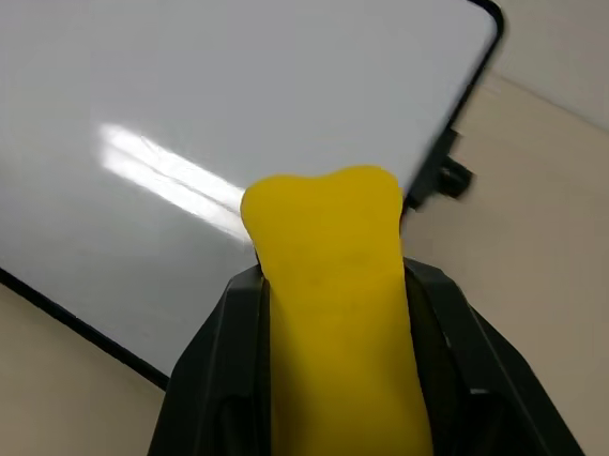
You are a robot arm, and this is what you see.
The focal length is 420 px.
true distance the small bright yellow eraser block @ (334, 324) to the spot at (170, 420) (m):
0.035
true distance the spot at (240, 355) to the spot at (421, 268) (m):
0.044
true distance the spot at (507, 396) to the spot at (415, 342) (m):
0.021
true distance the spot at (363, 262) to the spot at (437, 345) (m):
0.023
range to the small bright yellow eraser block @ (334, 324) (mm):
81
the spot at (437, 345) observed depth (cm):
7.1
